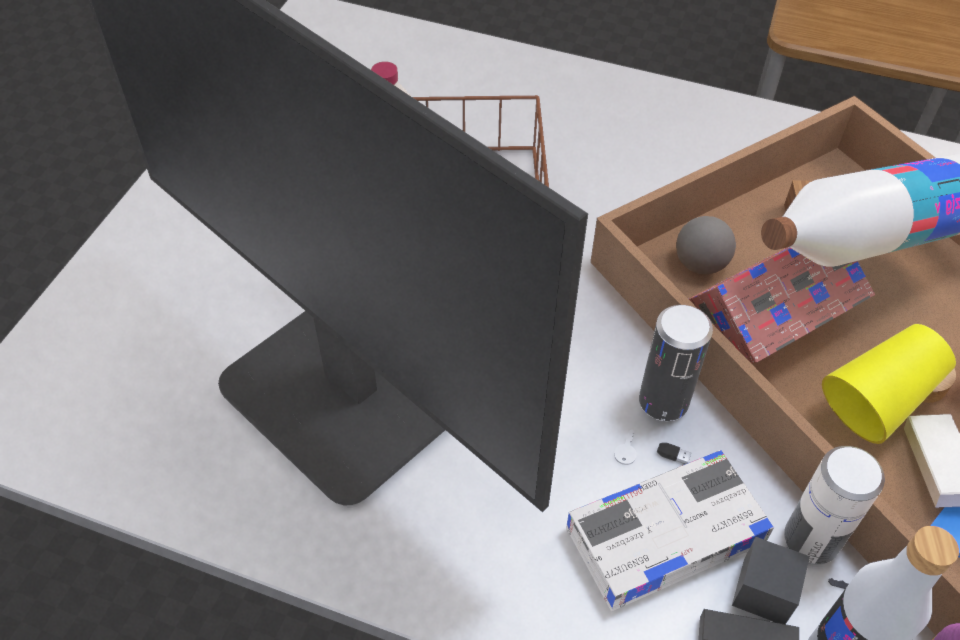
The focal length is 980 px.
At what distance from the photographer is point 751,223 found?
1.194m

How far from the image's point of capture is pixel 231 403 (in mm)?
1025

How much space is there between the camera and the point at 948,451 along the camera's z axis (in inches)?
37.89

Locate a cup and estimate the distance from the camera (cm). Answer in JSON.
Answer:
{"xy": [888, 382], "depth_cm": 95.0}

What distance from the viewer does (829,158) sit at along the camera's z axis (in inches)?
49.85

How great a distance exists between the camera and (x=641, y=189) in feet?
4.044

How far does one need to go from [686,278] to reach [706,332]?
0.223m

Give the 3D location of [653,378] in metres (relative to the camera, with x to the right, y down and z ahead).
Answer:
(0.172, 0.058, 0.976)

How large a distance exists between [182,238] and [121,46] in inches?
12.89

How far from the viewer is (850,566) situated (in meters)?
0.925

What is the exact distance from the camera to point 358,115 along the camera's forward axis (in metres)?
0.648

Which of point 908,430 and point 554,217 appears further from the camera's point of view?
point 908,430

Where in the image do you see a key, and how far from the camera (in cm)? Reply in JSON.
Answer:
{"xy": [626, 451], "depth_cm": 99.6}

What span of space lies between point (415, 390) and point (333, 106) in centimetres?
28.5

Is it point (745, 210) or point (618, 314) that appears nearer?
point (618, 314)

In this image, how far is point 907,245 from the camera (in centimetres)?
101.4

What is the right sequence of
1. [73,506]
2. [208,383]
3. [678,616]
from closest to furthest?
[678,616] → [73,506] → [208,383]

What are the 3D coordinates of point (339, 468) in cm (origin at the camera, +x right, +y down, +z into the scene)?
(-13.9, 14.7, 97.3)

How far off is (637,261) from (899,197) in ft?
0.875
